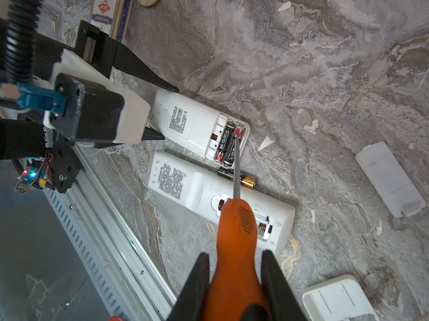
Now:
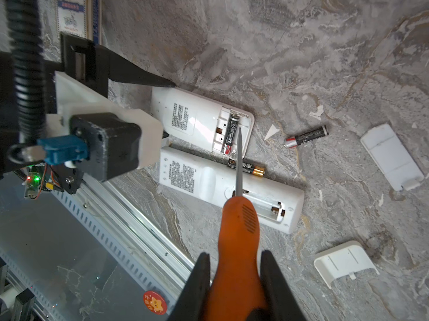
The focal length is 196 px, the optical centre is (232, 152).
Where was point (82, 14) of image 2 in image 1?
[110, 26]
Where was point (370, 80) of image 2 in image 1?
[365, 98]
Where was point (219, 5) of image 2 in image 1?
[227, 25]
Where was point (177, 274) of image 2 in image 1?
[149, 299]
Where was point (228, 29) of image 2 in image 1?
[233, 46]
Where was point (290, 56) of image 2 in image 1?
[287, 72]
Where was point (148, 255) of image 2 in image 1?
[122, 271]
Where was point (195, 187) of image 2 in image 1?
[182, 193]
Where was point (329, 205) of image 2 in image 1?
[322, 229]
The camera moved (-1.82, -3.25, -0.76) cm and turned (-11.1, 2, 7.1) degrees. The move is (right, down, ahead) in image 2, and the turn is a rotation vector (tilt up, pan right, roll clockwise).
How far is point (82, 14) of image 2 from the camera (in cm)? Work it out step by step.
Same point in image 1: (110, 26)
Lens distortion: small, but non-square pixels can throw off triangulation
Estimated depth ≈ 23.8 cm
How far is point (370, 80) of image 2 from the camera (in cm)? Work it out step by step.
Same point in image 1: (365, 98)
Lens distortion: small, but non-square pixels can throw off triangulation
Estimated depth ≈ 17.3 cm
